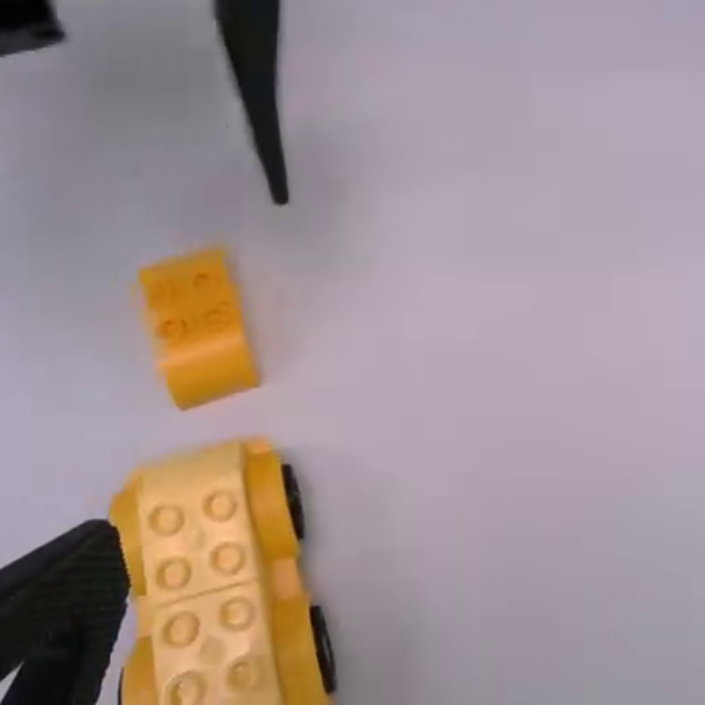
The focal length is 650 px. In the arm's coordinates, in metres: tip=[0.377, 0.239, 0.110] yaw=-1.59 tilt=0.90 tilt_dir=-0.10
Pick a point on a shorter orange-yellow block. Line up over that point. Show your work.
Shorter orange-yellow block: pixel (200, 326)
Where the gripper would land: (396, 596)
Offset right in the image ≈ -0.075 m
Offset up in the image ≈ 0.091 m
Image right, in the arm's axes = (cos(yaw), sin(yaw)) = (cos(-1.59), sin(-1.59)) = (-0.019, -1.000)
Image up, in the arm's axes = (-sin(yaw), cos(yaw)) = (1.000, -0.019)
Move = offset right * image right + offset up * image up = -0.075 * (-0.019, -1.000) + 0.091 * (1.000, -0.019) = (0.092, 0.073) m
Goal = tip + move = (0.377, 0.239) + (0.092, 0.073) = (0.469, 0.312) m
Distance to move = sqrt(0.092^2 + 0.073^2) = 0.117 m
Already lined up (within 0.02 m)? 0.117 >= 0.02, so no
